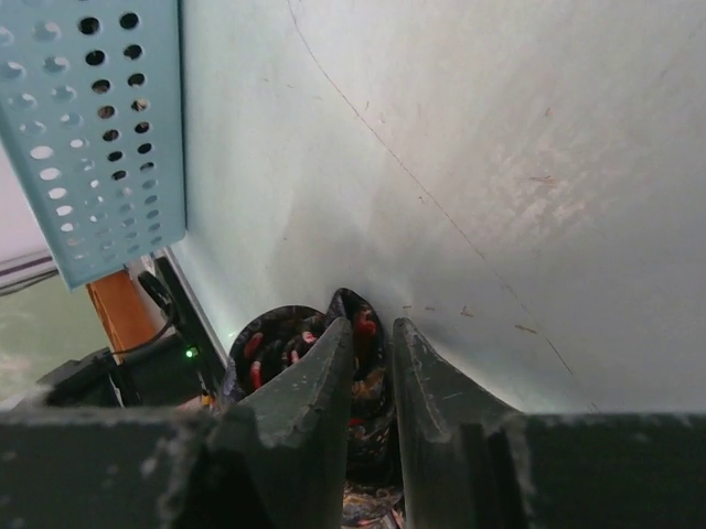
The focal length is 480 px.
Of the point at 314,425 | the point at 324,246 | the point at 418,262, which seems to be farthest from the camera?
the point at 324,246

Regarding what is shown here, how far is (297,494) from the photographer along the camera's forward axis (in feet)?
0.206

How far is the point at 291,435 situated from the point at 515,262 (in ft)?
0.227

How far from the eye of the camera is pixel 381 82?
12.4 centimetres

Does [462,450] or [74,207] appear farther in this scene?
[74,207]

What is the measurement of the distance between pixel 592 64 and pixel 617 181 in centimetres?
2.1

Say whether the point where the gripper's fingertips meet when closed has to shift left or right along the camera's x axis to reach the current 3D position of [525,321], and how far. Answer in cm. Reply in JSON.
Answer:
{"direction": "right", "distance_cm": 3.6}

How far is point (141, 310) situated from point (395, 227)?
0.694m

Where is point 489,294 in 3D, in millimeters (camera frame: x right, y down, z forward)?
(35, 8, 120)

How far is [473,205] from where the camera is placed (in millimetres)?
113

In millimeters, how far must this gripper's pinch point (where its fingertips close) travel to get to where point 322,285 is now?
53

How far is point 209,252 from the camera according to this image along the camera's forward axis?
32.4 centimetres

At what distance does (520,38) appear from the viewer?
88 mm

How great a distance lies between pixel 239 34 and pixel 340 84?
6.4 cm

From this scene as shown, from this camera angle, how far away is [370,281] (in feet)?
0.544

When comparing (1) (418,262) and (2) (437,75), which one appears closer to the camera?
(2) (437,75)

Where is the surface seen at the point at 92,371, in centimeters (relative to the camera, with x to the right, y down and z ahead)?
(-20.7, 8.5, 38.4)

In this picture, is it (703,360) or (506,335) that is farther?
(506,335)

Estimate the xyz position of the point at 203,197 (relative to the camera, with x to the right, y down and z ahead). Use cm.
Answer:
(-9.0, -4.0, 29.1)

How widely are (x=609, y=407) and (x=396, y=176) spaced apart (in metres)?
0.078

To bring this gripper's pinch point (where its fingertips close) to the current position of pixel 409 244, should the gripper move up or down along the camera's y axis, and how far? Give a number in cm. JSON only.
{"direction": "up", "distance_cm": 2.4}

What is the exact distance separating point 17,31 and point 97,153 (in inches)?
2.83

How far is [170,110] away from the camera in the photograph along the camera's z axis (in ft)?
0.823

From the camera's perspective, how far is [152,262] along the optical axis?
1.534 ft

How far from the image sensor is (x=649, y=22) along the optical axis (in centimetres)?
7.0

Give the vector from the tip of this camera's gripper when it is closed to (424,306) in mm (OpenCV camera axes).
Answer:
(16, -5, -5)

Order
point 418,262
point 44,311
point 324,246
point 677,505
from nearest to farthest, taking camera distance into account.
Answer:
1. point 677,505
2. point 418,262
3. point 324,246
4. point 44,311
